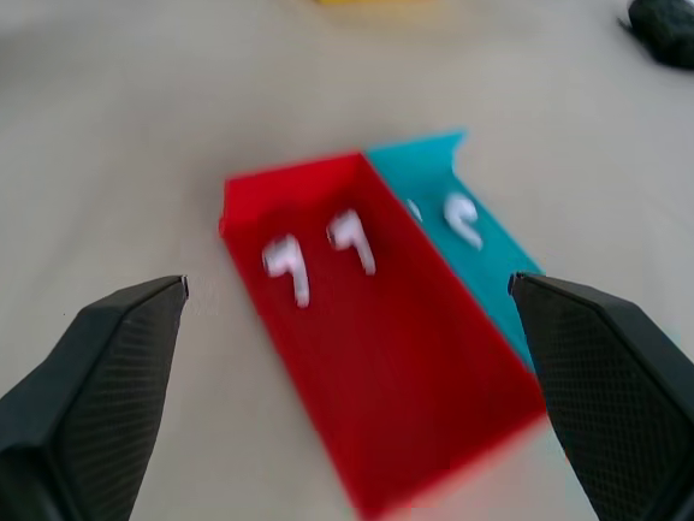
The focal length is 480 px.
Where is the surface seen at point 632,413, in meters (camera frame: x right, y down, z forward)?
(0.039, 0.021, 0.067)

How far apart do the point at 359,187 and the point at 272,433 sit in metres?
0.130

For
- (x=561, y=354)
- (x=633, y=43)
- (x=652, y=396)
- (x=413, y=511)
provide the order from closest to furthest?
(x=652, y=396), (x=561, y=354), (x=413, y=511), (x=633, y=43)

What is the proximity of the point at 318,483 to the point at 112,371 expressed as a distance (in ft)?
0.375

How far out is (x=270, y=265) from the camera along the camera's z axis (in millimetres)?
213

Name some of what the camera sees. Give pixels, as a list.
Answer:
- red tray (407, 379)

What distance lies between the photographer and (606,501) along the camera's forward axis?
0.072 meters

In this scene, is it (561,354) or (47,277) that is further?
(47,277)

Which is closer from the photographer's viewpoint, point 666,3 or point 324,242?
point 324,242

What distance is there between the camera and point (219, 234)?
0.228m

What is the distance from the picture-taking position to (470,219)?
0.265 meters

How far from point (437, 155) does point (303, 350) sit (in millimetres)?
141

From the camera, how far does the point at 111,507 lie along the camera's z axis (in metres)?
0.065

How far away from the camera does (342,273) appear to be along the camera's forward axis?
0.743 ft

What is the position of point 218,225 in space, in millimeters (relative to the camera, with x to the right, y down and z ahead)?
(-63, -17, 231)

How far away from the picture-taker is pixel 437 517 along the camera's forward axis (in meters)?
0.159

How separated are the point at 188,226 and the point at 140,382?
162mm

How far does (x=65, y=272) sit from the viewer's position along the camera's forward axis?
19.8 cm
